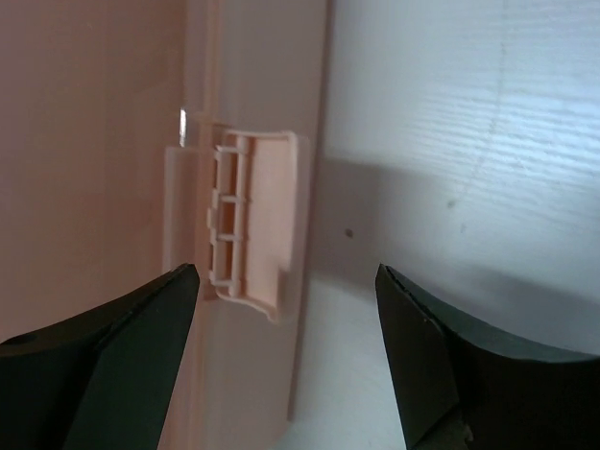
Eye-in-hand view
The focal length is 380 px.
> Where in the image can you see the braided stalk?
no braided stalk visible
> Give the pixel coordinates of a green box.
not in the image
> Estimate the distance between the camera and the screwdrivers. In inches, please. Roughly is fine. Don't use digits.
not found
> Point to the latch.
x=250, y=221
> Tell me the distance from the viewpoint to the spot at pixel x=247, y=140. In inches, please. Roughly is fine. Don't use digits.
seven inches
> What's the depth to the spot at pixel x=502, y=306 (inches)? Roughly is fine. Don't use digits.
eight inches
